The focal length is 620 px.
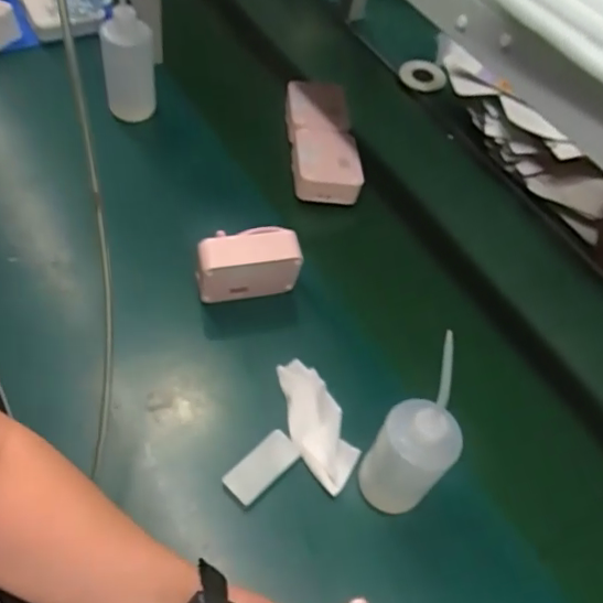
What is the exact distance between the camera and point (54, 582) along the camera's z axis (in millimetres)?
412

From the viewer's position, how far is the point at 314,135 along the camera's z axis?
96.9cm

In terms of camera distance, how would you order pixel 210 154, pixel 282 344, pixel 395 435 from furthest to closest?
pixel 210 154 > pixel 282 344 > pixel 395 435

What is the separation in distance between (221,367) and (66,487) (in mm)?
337

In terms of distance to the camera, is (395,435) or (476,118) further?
(476,118)

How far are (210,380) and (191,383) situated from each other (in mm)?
23

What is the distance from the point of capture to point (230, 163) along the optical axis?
0.93 meters

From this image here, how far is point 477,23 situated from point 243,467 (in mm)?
487

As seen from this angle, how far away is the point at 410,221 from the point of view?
0.90 metres

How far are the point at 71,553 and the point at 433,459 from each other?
331mm

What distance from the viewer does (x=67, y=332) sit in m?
0.82

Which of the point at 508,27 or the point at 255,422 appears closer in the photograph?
the point at 508,27

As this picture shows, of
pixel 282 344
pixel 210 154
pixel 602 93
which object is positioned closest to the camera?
pixel 602 93

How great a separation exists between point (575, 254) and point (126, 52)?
727 mm

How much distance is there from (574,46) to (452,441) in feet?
1.12

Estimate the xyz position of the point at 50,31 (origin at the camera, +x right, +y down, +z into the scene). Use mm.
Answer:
(-421, -449, 1030)

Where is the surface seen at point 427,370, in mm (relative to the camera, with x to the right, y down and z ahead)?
(147, 83, 729)

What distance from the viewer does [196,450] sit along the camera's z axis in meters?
0.69

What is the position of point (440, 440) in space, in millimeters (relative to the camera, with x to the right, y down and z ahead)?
(129, 131, 576)

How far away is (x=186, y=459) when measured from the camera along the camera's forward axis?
26.99 inches

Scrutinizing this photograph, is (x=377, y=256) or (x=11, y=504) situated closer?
(x=11, y=504)

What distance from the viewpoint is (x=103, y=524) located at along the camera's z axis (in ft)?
1.43

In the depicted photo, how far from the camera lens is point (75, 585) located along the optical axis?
0.42m
